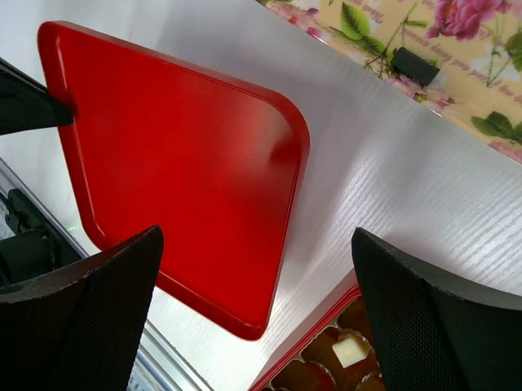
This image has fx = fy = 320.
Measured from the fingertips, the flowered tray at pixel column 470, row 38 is 15.7 cm away.
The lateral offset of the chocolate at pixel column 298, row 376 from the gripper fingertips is 3.0 cm to the right.
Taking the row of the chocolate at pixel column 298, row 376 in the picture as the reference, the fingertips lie above it.
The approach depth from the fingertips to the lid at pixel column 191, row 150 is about 6.4 cm.
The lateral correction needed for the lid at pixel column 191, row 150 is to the left.
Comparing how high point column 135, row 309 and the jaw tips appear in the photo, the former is lower.
